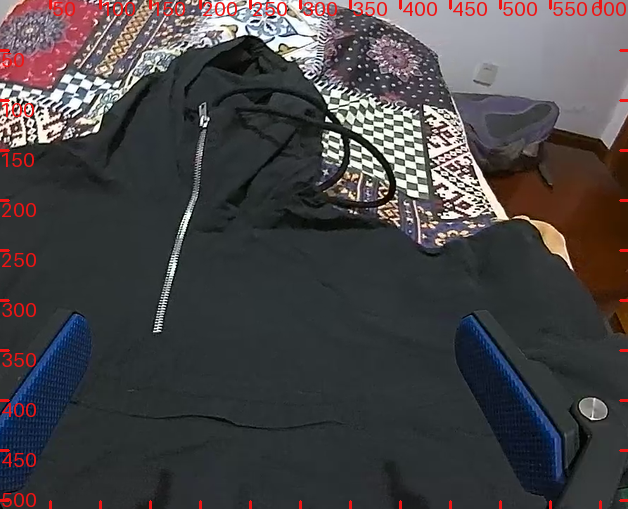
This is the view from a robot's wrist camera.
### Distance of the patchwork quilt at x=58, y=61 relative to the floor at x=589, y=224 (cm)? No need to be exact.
171

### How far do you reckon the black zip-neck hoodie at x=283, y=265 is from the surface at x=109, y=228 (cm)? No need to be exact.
14

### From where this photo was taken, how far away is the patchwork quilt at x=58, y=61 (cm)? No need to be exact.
46

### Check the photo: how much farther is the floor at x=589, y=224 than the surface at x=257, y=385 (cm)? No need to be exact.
116

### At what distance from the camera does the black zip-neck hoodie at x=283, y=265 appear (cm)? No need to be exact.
35

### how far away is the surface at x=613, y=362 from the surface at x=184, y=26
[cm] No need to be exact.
69

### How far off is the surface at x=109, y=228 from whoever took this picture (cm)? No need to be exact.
31

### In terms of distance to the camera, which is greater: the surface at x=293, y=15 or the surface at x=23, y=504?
surface at x=293, y=15

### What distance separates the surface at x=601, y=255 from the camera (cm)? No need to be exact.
132

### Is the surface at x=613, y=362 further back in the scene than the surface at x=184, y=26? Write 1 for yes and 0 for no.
0

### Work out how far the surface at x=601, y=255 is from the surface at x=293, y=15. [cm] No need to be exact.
134

